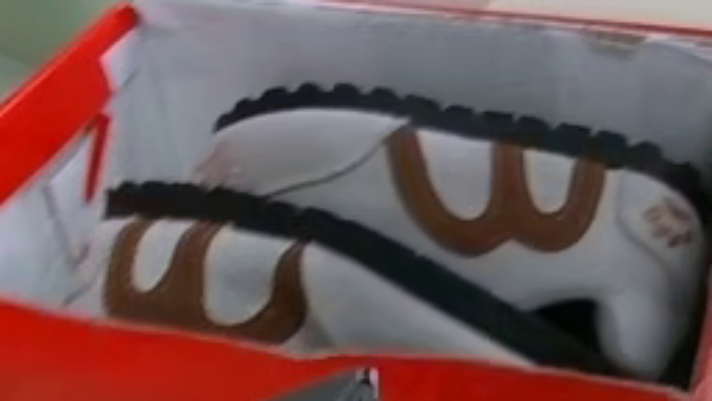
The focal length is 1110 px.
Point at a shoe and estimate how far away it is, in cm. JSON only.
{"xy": [190, 257], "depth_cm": 27.3}
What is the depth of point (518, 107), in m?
0.335
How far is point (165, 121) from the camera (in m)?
0.362
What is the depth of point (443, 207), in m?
0.309
